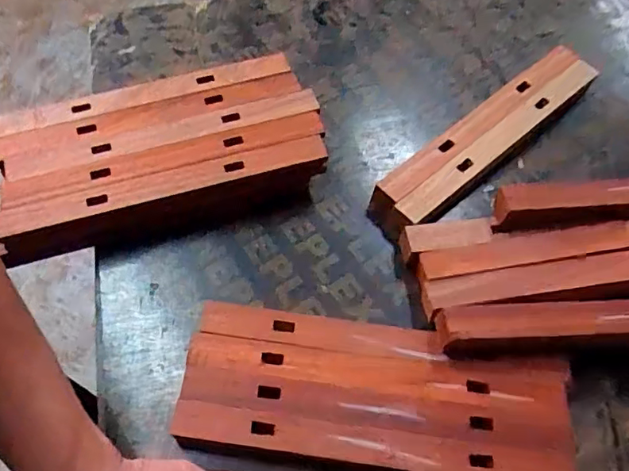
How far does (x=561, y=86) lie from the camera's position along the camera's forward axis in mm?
676

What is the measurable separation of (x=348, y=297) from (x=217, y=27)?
42.3cm

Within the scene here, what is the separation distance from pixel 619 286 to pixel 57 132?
568mm

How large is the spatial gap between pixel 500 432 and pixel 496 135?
0.321 meters

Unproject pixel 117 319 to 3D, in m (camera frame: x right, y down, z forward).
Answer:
(-0.192, 0.083, 0.514)

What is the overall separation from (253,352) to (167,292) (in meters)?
0.115

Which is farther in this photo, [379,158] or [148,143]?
[379,158]

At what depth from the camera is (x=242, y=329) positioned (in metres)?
0.486

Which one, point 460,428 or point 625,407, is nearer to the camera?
point 460,428

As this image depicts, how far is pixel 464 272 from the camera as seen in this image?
0.535 m

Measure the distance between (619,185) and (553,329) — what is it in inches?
7.46

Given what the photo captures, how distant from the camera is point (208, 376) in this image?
1.531 ft

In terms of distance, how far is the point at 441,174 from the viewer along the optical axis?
0.593 meters

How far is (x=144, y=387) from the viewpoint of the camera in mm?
485

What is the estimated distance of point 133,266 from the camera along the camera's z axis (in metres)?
0.541

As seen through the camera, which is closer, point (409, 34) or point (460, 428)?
point (460, 428)

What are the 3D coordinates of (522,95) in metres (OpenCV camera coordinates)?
(0.245, -0.167, 0.667)

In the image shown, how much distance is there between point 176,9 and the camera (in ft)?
2.390

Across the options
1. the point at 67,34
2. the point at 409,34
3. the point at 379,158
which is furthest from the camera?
the point at 67,34

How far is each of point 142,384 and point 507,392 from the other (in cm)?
32.4

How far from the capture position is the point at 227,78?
59.5cm

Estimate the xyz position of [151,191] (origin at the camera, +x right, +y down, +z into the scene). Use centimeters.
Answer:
(-16.0, -4.3, 51.5)

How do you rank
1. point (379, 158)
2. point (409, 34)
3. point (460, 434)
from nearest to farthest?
point (460, 434), point (379, 158), point (409, 34)
